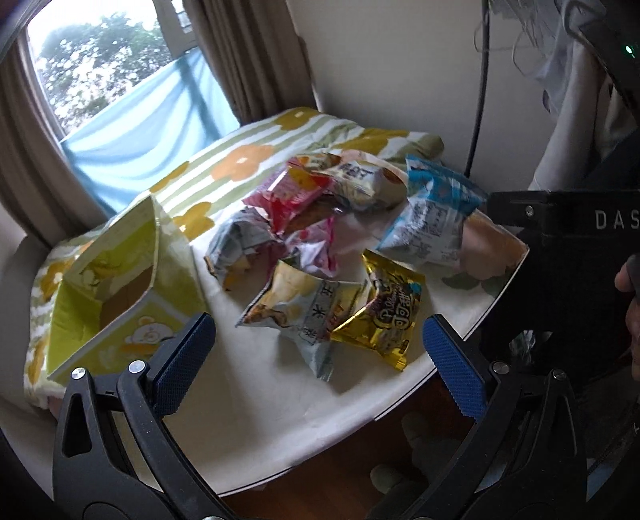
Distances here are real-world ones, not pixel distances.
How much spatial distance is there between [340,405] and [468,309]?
0.180 m

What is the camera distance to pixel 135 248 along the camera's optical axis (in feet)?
1.276

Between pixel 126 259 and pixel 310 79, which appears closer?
pixel 126 259

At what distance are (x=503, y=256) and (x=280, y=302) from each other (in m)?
0.289

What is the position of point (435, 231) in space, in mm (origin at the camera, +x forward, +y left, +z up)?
(246, -125, 14)

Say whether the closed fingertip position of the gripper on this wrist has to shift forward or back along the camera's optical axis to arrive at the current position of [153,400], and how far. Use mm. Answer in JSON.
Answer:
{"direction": "back", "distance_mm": 74}

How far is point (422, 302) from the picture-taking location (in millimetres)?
272

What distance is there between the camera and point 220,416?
230 millimetres

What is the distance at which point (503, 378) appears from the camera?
2.29 inches

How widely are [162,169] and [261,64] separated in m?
0.891

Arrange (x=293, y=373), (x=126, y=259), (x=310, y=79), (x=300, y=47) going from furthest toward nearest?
(x=310, y=79)
(x=300, y=47)
(x=126, y=259)
(x=293, y=373)

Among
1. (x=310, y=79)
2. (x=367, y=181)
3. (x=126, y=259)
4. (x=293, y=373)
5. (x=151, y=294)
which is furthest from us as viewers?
(x=310, y=79)

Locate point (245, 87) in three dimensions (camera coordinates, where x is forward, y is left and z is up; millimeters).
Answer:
(1157, 428, 890)

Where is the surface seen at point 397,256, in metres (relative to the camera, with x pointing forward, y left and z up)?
(0.294, -0.095, -0.015)

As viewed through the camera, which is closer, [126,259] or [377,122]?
[126,259]

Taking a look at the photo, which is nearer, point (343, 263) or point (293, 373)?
point (293, 373)

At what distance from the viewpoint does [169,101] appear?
109.5 cm

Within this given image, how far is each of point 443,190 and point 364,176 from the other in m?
0.123

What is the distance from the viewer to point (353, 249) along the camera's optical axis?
13.77 inches

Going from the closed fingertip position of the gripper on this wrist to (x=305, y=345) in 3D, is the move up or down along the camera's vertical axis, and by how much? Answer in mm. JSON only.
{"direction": "down", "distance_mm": 72}

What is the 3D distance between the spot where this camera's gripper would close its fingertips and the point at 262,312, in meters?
0.135

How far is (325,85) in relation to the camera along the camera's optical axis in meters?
1.199

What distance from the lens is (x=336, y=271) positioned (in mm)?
312

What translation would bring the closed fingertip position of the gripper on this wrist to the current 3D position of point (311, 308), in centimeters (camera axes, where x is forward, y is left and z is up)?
(10.9, 0.9, -2.9)

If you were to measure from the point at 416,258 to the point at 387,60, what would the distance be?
2.875 ft

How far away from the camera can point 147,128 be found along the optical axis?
3.621 feet

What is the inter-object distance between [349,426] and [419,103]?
97.8 cm
